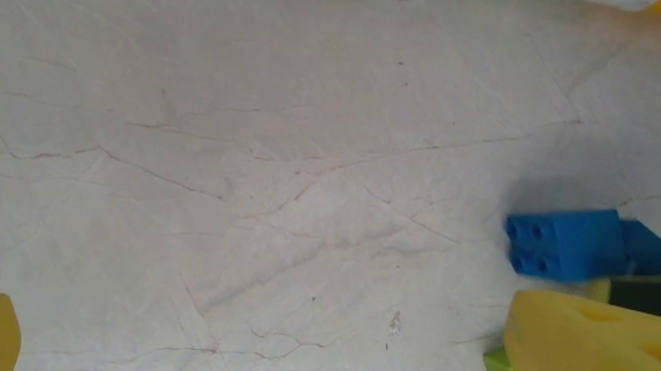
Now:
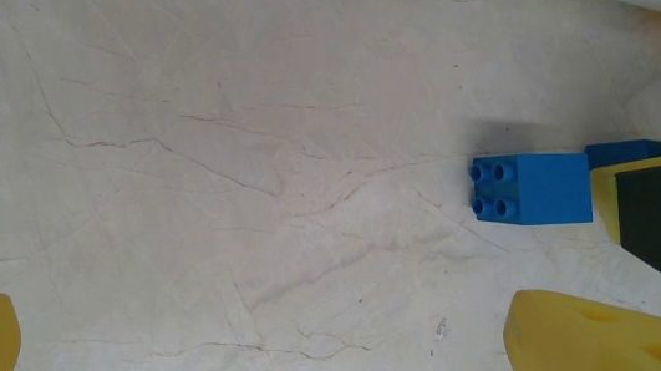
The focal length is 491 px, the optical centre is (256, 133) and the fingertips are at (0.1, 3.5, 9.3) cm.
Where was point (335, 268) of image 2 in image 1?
[287, 267]
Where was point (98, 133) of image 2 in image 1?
[43, 145]
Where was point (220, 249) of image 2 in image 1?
[171, 254]
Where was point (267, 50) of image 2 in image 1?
[210, 55]
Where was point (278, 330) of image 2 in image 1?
[231, 332]
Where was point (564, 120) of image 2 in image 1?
[509, 112]
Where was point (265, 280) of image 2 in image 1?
[217, 283]
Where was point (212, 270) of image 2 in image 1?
[162, 276]
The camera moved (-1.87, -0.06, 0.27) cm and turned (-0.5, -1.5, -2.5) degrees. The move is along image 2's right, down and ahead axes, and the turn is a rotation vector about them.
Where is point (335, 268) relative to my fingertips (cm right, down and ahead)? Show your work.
Same point in image 1: (287, 267)
Lens distortion: small
Without the rotation = (287, 267) rotated by (0.5, 1.5, 2.5) degrees = (294, 264)
Shift in x = 294 - 335 = -41 px
Pixels from centre = 294 - 256 = 38 px
Depth = (focal length * move right - pixels from centre * move ahead) / shift = (491 * (-1.87) - 38 * 0.27) / (-41) = (-918.17 - 10.26) / (-41) = -928.43 / (-41) = 22.6 cm
Right of the camera = (x - centre x) * depth / focal length = (335 - 256) * 22.6 / 491 = 3.6 cm
Down from the camera = (y - centre y) * depth / focal length = (268 - 133) * 22.6 / 491 = 6.2 cm
Offset = (right, down, depth) - fingertips = (3.6, 6.2, 22.6) - (0.1, 3.5, 9.3) = (3.5, 2.7, 13.3) cm
Between the fingers? no
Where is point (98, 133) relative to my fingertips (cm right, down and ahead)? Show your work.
Same point in image 1: (43, 145)
Lens distortion: small
Without the rotation = (43, 145) rotated by (0.5, 1.5, 2.5) degrees = (58, 132)
Shift in x = 58 - 98 = -40 px
Pixels from centre = 58 - 256 = -198 px
Depth = (focal length * move right - pixels from centre * move ahead) / shift = (491 * (-1.87) - (-198) * 0.27) / (-40) = (-918.17 - (-53.46)) / (-40) = -864.71 / (-40) = 21.6 cm
Right of the camera = (x - centre x) * depth / focal length = (98 - 256) * 21.6 / 491 = -7.0 cm
Down from the camera = (y - centre y) * depth / focal length = (133 - 133) * 21.6 / 491 = 0.0 cm
Offset = (right, down, depth) - fingertips = (-7.0, 0.0, 21.6) - (0.1, 3.5, 9.3) = (-7.1, -3.5, 12.3) cm
Between the fingers? no
